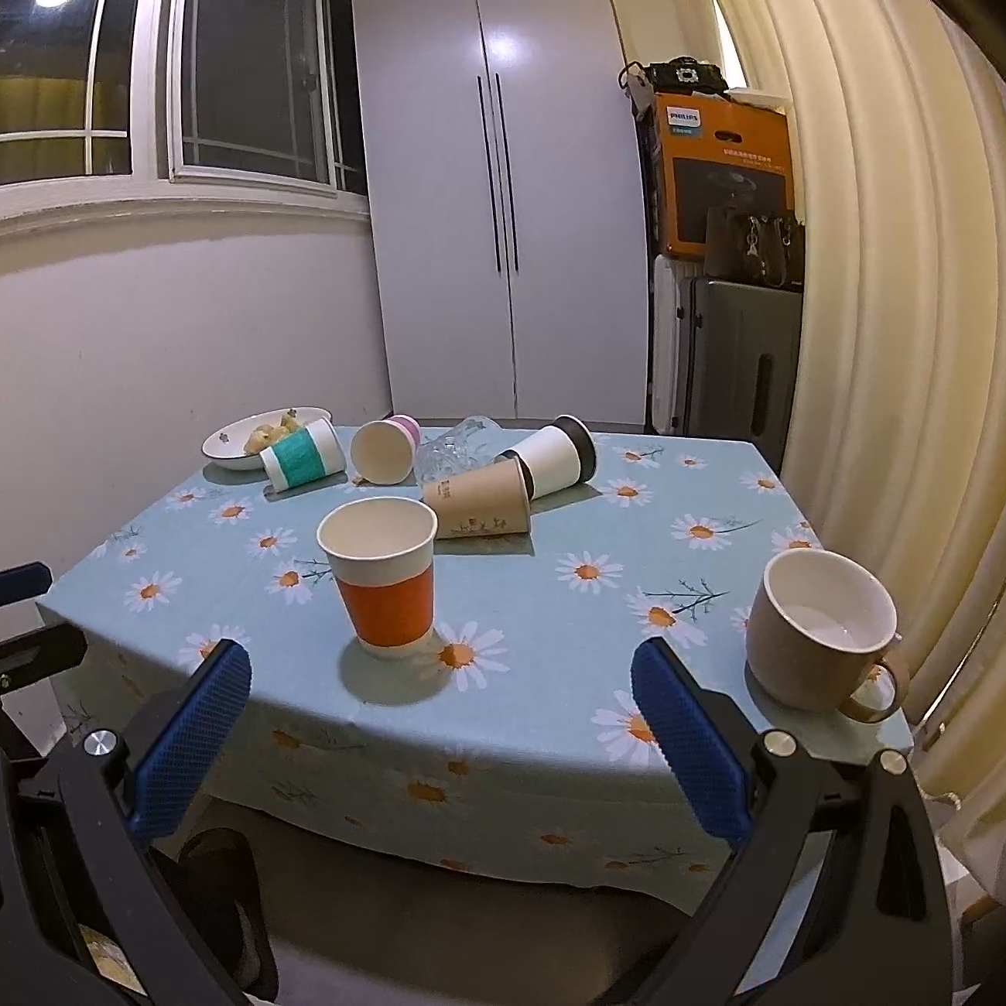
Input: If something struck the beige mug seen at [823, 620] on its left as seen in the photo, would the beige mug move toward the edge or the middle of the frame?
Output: the edge
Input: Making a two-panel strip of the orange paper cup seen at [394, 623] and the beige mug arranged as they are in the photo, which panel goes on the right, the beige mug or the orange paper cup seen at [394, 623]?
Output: the beige mug
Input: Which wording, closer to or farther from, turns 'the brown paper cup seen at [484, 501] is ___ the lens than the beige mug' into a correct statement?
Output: farther from
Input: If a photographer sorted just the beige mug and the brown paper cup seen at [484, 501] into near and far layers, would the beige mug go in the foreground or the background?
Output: the foreground
